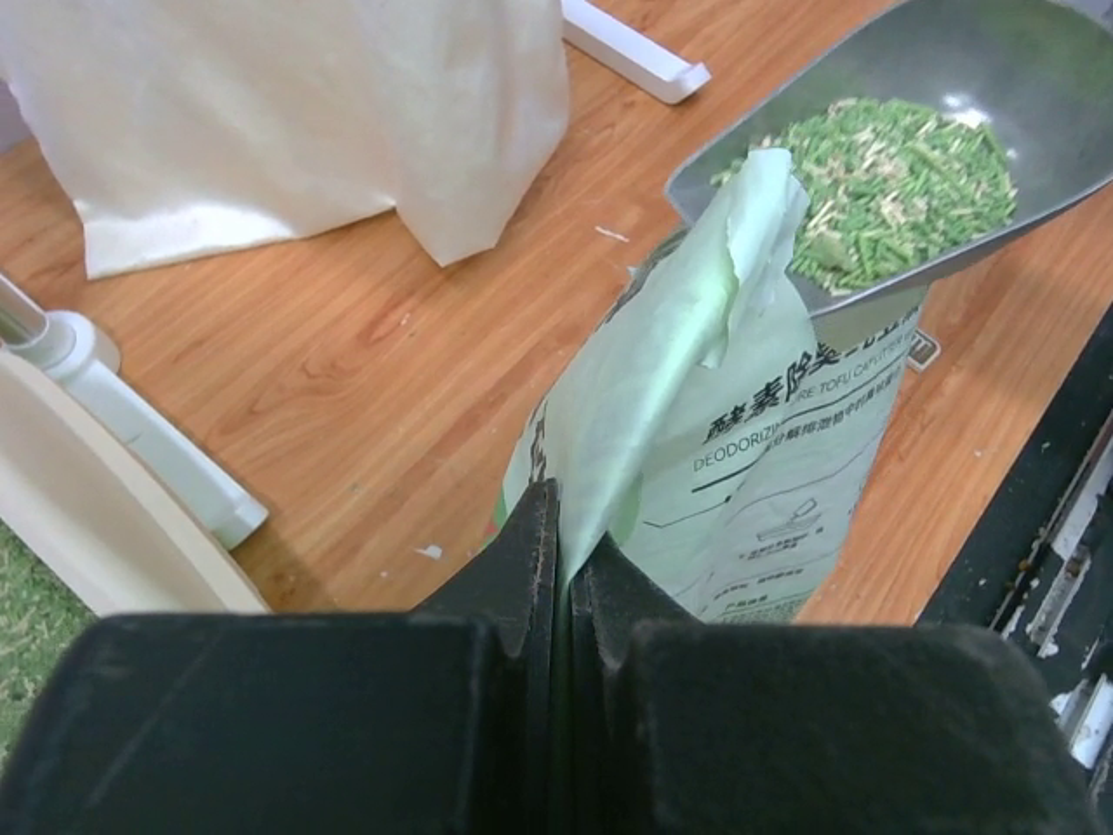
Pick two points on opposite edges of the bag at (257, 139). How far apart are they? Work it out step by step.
Real size ~ 32.7 cm
Edge pixels: (39, 139), (559, 139)
Size in the image = 559 - 39 = 520 px
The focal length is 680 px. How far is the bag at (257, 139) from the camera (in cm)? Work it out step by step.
Depth = focal length * real size / size in the image = 680 * 32.7 / 520 = 42.8 cm
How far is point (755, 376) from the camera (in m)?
0.156
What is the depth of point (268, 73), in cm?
38.0
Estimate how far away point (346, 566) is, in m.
0.377
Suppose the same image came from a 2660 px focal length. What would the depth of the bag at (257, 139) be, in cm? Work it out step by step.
Depth = focal length * real size / size in the image = 2660 * 32.7 / 520 = 167.3 cm
